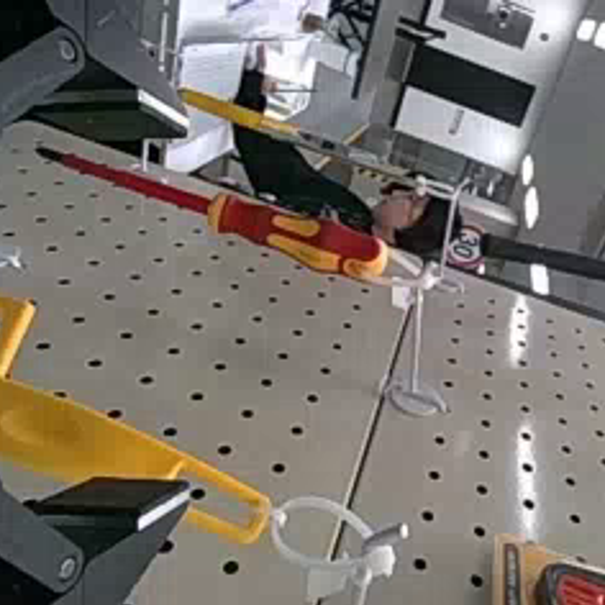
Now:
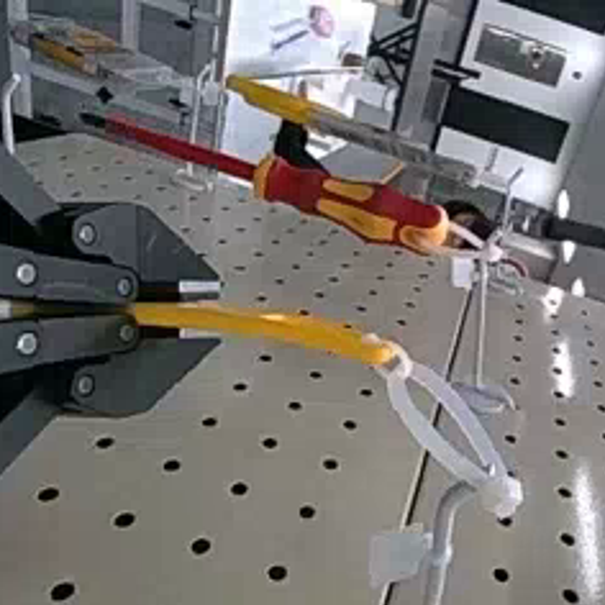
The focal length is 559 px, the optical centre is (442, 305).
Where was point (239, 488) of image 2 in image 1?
[198, 493]
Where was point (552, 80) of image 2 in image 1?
[519, 42]
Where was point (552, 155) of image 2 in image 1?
[518, 118]
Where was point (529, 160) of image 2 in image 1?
[495, 123]
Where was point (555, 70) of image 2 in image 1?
[522, 31]
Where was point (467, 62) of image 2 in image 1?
[433, 21]
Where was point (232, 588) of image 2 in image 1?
[191, 582]
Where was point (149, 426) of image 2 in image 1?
hidden
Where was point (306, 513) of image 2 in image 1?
hidden
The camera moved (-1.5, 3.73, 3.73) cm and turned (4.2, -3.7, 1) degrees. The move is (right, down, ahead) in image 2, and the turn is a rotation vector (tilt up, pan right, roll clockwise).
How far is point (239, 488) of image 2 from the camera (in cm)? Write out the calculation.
Match in image 1: (198, 493)
Lens distortion: small
Without the rotation = (198, 493) rotated by (-4.2, 3.7, -1) degrees = (237, 538)
Shift in y = 538 - 488 = 50 px
Pixels from centre = 538 - 305 = 233 px
Depth = (focal length · move down - pixels from centre · move ahead) / shift = (559 · 3.73 - 233 · 3.73) / 50 = (2085.07 - 869.09) / 50 = 1215.98 / 50 = 24.3 cm
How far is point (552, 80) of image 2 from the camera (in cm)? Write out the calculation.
Match in image 1: (519, 42)
Lens distortion: small
Without the rotation = (519, 42) rotated by (-4.2, 3.7, -1) degrees = (549, 86)
Shift in y = 86 - 80 = 6 px, too small to triangulate
Depth by eye ≈ 471.6 cm
